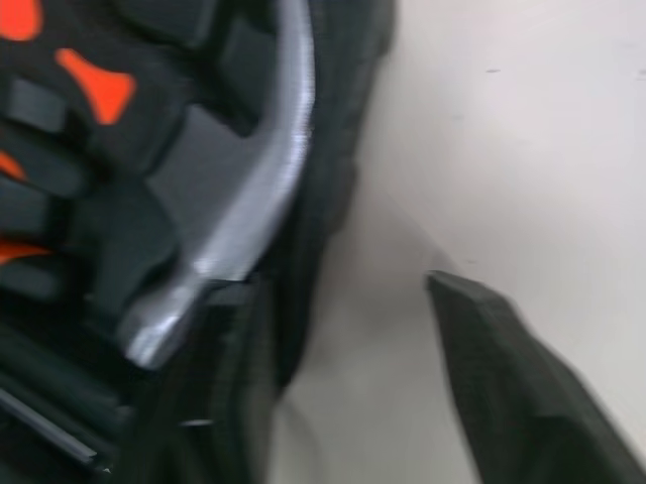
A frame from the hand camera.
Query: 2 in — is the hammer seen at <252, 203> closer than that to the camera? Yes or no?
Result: no
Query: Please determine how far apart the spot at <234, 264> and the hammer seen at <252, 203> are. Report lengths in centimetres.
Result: 1.5
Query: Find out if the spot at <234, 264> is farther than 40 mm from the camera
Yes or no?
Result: yes
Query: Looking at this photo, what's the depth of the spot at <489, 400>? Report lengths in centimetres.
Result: 6.9
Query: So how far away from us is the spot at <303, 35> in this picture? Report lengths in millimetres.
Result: 88
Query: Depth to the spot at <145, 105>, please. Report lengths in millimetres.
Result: 97
